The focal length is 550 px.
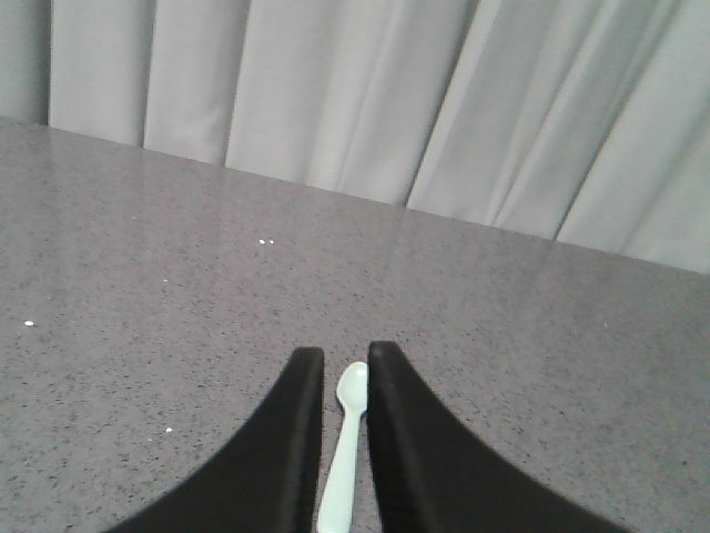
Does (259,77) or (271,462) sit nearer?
(271,462)

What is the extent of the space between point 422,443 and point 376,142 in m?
0.712

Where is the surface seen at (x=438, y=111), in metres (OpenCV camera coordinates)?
(0.133, -0.177, 0.745)

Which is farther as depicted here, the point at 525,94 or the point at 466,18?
the point at 525,94

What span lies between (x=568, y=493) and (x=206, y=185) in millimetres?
540

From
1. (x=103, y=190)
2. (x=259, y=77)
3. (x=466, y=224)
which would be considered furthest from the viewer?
(x=466, y=224)

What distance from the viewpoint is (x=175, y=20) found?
0.705 meters

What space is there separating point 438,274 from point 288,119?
30.1 cm

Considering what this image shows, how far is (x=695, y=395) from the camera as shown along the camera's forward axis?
0.568 m

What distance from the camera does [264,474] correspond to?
0.071 metres

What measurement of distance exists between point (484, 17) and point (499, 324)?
14.38 inches

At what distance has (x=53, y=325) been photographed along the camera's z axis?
469 millimetres

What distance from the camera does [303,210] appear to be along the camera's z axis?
2.413 feet

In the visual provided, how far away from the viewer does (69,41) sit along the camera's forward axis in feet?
2.415

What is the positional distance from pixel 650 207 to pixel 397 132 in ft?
1.257

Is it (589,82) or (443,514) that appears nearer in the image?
(443,514)

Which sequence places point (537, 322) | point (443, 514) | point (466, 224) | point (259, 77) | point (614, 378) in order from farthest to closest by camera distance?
point (466, 224), point (259, 77), point (537, 322), point (614, 378), point (443, 514)

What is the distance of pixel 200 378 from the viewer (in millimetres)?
453

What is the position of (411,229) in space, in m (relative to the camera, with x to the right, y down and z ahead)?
(0.097, -0.019, 0.755)

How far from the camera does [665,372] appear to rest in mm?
593

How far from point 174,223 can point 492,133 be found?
0.435m

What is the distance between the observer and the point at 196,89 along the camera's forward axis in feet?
2.467

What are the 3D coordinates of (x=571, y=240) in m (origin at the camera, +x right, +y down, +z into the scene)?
(0.342, -0.004, 0.818)
